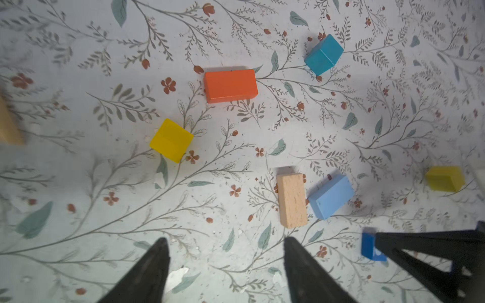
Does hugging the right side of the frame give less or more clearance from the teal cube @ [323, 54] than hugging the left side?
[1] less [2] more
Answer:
[1] less
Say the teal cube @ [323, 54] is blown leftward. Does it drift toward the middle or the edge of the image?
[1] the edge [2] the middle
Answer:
[2] the middle
